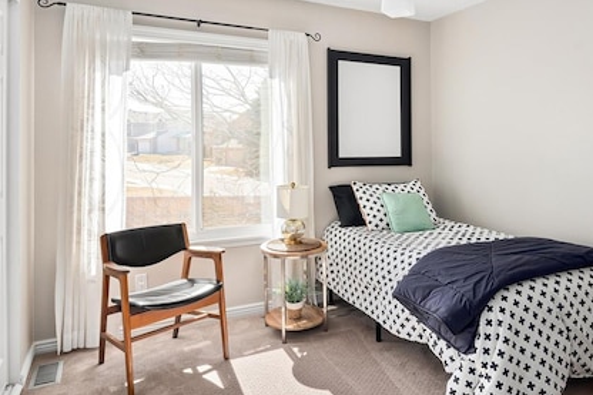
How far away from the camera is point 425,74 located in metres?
4.24

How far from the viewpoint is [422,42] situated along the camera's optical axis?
4199 mm

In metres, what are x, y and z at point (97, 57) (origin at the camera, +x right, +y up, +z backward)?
(-1.28, 0.91, -3.12)

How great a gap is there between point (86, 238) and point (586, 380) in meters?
3.16

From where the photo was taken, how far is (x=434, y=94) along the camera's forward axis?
167 inches

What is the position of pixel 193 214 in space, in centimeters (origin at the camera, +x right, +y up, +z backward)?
(-77, -13, -359)

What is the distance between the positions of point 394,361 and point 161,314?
4.58ft

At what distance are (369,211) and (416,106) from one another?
1290 millimetres

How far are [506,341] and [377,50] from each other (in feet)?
9.36

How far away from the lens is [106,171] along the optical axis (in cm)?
315

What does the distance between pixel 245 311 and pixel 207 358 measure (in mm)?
758

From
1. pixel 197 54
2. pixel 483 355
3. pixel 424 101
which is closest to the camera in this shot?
pixel 483 355

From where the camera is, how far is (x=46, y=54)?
3.10 metres

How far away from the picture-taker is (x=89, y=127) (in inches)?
122

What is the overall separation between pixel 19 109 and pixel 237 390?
1916 millimetres

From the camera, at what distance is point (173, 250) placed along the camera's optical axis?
310 centimetres

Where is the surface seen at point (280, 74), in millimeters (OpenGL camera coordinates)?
(-114, 966, -3585)

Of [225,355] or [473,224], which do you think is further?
[473,224]

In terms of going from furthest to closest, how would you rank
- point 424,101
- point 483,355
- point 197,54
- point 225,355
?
point 424,101, point 197,54, point 225,355, point 483,355

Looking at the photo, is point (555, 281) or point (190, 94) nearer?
point (555, 281)

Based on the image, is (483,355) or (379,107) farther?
(379,107)

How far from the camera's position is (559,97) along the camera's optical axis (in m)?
2.94

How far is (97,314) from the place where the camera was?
3.19 m
